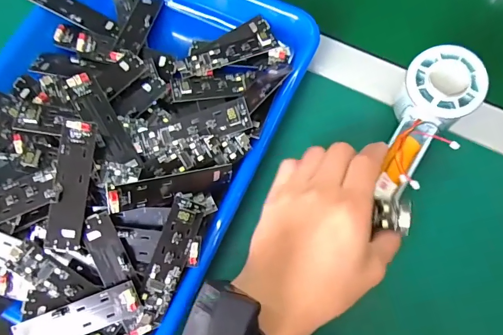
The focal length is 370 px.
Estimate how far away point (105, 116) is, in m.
0.277
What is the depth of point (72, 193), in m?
0.255
